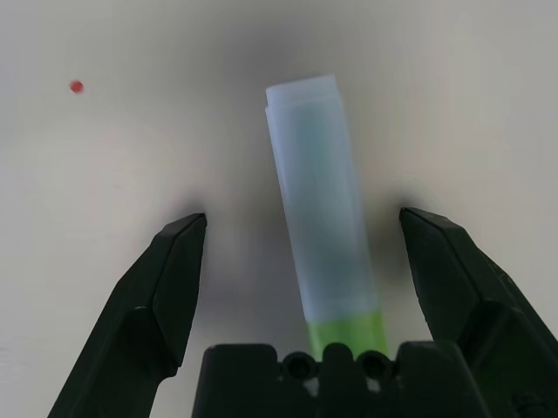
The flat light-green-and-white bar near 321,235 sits 11.6 cm from the camera.
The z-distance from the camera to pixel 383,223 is 12.1 cm.
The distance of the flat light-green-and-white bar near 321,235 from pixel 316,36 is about 6.6 cm.
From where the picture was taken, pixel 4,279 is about 12.2 cm away.
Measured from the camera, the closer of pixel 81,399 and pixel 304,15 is pixel 81,399.
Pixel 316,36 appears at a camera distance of 11.2 cm.
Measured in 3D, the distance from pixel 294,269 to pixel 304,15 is 8.6 cm.
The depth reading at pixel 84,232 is 12.1 cm.
